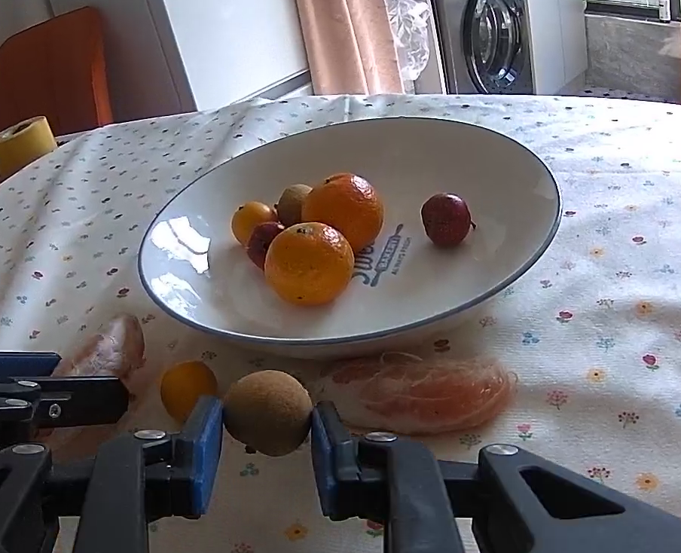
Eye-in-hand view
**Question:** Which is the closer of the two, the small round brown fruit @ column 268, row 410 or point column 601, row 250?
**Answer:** small round brown fruit @ column 268, row 410

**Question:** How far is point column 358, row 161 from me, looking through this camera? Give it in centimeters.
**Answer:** 34.3

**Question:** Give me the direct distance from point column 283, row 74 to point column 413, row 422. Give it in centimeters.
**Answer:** 114.5

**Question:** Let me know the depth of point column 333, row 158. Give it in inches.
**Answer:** 13.6

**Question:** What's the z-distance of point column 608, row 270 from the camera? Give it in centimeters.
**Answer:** 24.9

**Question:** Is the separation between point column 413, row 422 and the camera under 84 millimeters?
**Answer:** no

